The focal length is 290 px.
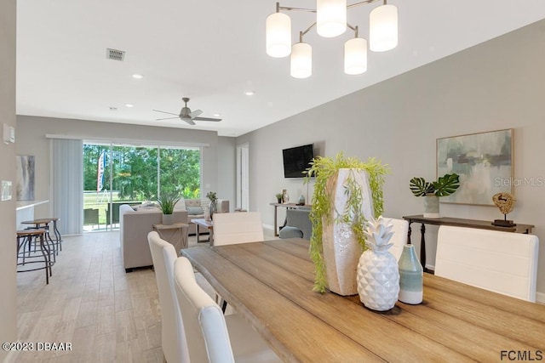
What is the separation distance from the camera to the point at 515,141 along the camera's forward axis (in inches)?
115

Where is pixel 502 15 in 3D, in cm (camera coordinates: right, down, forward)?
(204, -147, 260)

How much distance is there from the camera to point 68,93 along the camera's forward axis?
4.83 m

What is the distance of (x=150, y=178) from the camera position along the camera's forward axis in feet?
24.8

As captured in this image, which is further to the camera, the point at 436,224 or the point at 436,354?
the point at 436,224

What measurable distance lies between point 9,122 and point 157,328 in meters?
1.81

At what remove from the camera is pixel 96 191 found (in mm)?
7012

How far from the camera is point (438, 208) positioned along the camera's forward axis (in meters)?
3.43

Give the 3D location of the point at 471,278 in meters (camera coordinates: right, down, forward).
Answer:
(0.98, 0.48, 1.45)

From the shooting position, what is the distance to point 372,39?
4.95ft

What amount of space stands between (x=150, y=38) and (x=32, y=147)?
5252 millimetres

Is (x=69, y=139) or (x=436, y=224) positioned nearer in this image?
(x=436, y=224)

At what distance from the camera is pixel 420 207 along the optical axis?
12.5 feet

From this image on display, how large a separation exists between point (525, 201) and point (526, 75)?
123 centimetres

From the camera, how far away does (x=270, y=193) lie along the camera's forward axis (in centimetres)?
743

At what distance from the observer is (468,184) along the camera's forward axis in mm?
3311

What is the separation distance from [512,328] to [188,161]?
7908 mm

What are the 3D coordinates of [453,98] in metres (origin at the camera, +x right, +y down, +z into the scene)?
(2.13, -0.98, 3.46)

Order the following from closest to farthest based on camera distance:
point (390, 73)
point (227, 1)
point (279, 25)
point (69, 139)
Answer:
1. point (279, 25)
2. point (227, 1)
3. point (390, 73)
4. point (69, 139)

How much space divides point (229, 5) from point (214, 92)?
2443 mm

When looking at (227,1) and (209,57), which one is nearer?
(227,1)

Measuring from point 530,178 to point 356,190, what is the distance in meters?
2.71

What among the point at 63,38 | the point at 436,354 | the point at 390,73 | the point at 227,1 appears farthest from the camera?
the point at 390,73
